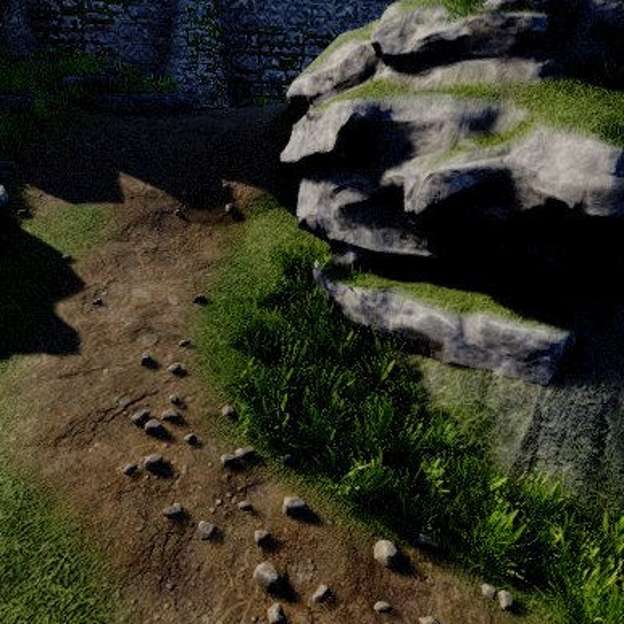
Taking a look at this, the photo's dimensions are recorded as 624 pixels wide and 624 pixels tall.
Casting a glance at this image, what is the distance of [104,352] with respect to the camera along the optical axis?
863cm

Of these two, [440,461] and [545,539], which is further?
[440,461]

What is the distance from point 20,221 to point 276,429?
8.46 meters

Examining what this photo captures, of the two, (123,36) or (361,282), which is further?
(123,36)

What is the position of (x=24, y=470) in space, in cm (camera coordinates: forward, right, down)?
(653, -383, 209)

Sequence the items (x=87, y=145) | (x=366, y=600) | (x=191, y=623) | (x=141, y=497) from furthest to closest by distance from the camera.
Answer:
(x=87, y=145) > (x=141, y=497) > (x=366, y=600) > (x=191, y=623)

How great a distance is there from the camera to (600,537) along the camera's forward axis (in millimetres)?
7073

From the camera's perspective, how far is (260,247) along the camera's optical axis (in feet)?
41.2

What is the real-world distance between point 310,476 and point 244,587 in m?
1.89

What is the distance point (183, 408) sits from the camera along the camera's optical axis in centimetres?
799

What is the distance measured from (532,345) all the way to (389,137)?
3.94 m

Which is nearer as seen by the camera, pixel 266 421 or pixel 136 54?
pixel 266 421

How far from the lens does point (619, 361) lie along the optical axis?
7.99 meters

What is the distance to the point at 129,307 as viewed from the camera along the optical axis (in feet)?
32.2

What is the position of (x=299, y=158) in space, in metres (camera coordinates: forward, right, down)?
(10.28, -0.31, -3.09)

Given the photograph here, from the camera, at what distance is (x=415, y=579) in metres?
6.57

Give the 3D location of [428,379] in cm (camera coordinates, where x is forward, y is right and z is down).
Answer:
(905, 190, 112)

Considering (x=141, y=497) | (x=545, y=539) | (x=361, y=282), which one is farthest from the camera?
(x=361, y=282)

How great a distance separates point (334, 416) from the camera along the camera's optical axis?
8438 millimetres

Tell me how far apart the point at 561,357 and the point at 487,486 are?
218 centimetres

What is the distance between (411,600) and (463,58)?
25.5ft

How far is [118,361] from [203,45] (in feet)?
58.2

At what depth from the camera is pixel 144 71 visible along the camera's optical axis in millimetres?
22159
